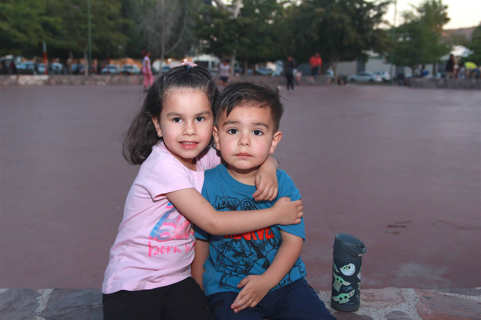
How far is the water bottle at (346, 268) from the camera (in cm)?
182.7
